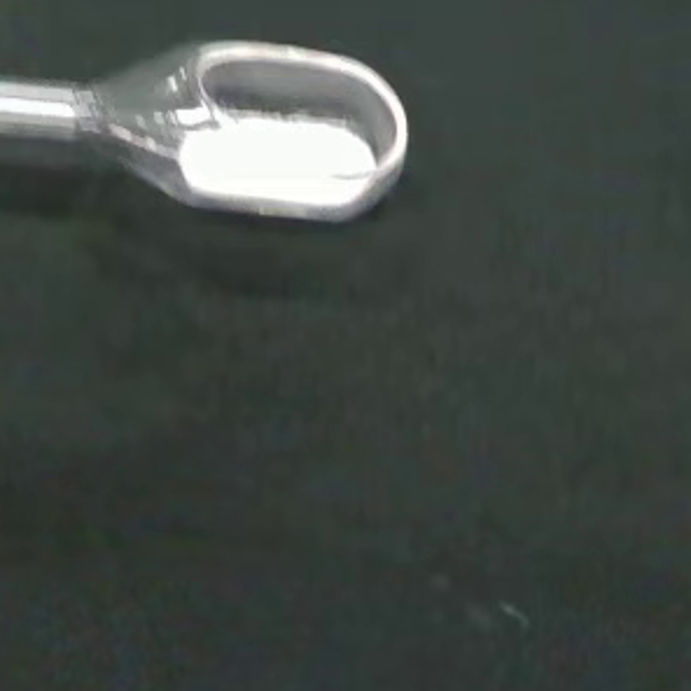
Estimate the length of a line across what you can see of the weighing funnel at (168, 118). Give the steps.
True size ≈ 3.2 cm
Endpoints: (159, 191), (178, 47)
Size in the image = √((178 − 159)² + (191 − 47)²) = 145 px
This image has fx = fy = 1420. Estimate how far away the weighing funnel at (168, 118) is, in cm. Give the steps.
Distance = focal length × true size / size in the image = 1420 × 3.2 / 145 = 31.3 cm
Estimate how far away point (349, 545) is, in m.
0.27
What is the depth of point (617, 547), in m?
0.26
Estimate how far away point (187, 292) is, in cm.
30.0
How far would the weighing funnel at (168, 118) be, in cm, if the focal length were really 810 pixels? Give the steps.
Distance = focal length × true size / size in the image = 810 × 3.2 / 145 = 17.9 cm
